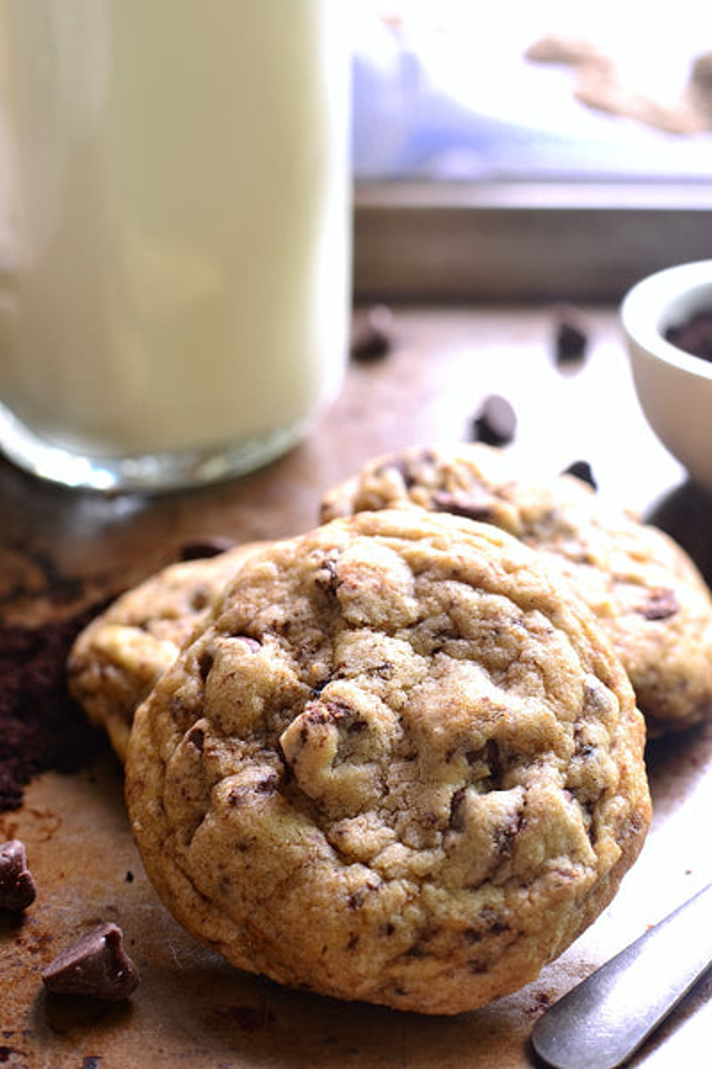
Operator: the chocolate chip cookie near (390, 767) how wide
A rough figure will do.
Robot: 7 cm
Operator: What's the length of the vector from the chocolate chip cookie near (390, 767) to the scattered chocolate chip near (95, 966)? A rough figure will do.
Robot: 5 cm
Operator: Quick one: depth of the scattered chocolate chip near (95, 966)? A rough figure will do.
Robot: 28 cm
